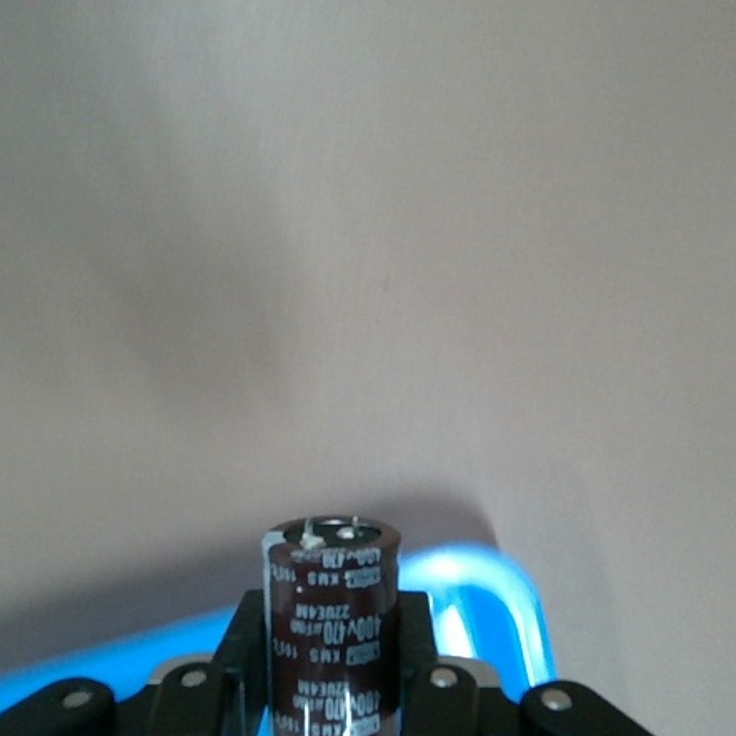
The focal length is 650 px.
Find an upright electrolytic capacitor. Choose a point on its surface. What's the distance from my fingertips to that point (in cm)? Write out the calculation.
Where the fingertips would meet: at (334, 650), depth ≈ 16.4 cm
Upright electrolytic capacitor: at (330, 641), depth ≈ 12.5 cm
Forward = object depth − fingertip depth = 12.5 − 16.4 = -3.9 cm
Right of the fingertips ≈ 0.2 cm
Down from the fingertips ≈ -1.6 cm
Distance = √(forward² + right² + down²) = √((-3.9)² + 0.2² + (-1.6)²) = 4.2 cm
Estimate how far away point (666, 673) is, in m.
0.308
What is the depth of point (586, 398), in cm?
27.3
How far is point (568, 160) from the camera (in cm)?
25.2
